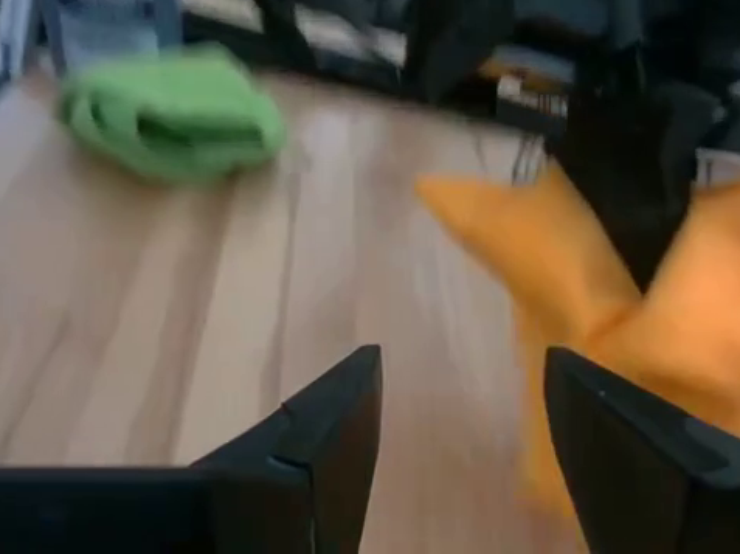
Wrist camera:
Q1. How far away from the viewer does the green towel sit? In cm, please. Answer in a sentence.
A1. From the lens, the green towel is about 33.7 cm away.

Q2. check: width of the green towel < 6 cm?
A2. nope

